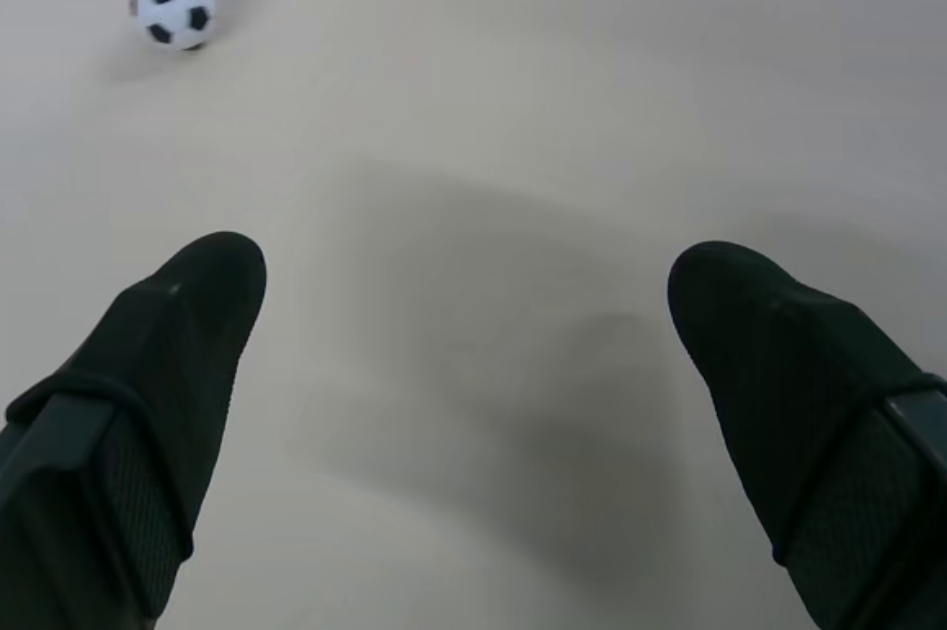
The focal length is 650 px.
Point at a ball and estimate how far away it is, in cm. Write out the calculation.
Location: (172, 5)
Edges: (134, 7), (216, 7)
Span in pixels = 216 − 134 = 82 px
Physical span ≈ 2.4 cm
Distance = focal length × physical span / span in pixels = 650 × 2.4 / 82 = 19.0 cm
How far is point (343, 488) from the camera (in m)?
0.111
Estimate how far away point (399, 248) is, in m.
0.139
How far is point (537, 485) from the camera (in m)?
0.107
